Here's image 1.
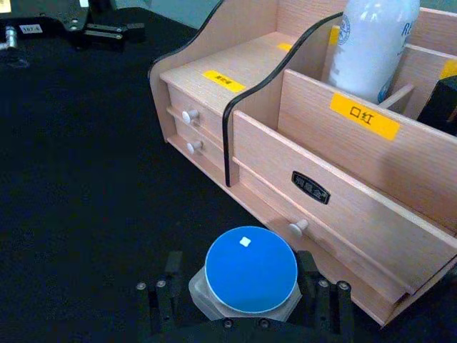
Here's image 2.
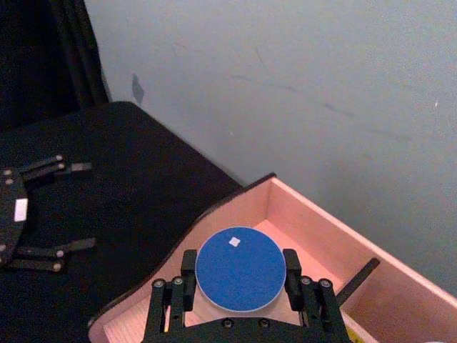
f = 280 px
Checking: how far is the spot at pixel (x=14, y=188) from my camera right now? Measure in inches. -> 9 in
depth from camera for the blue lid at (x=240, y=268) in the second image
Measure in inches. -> 6 in
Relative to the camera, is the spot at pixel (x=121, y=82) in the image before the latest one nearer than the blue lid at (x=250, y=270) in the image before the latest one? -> No
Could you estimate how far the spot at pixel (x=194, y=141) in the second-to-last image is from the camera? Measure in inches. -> 12 in
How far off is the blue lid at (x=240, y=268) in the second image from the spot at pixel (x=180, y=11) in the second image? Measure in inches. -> 16 in
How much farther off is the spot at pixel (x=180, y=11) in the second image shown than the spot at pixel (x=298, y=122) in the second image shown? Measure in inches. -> 4 in
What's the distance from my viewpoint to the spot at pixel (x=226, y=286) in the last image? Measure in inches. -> 5 in
